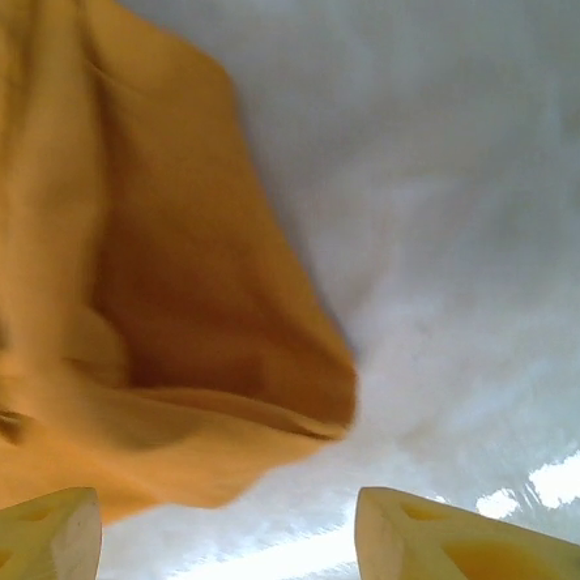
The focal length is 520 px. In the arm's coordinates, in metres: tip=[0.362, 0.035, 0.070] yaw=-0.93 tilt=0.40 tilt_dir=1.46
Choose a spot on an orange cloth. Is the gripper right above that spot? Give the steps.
Orange cloth: at (174, 359)
Where the gripper would land: (275, 428)
Gap right in the picture ≈ -0.029 m
Gap up in the picture ≈ 0.014 m
Picture right, in the arm's axes = (cos(yaw), sin(yaw)) = (cos(-0.93), sin(-0.93)) = (0.598, -0.802)
Picture up, in the arm's axes = (-sin(yaw), cos(yaw)) = (0.802, 0.598)
Move = gap right × picture right + gap up × picture up = -0.029 × (0.598, -0.802) + 0.014 × (0.802, 0.598) = (-0.006, 0.032) m
New position = tip + move = (0.362, 0.035) + (-0.006, 0.032) = (0.356, 0.067) m
Distance to move = √((-0.006)² + 0.032²) = 0.033 m
Lined up (within 0.02 m)? 0.033 ≥ 0.02, so no
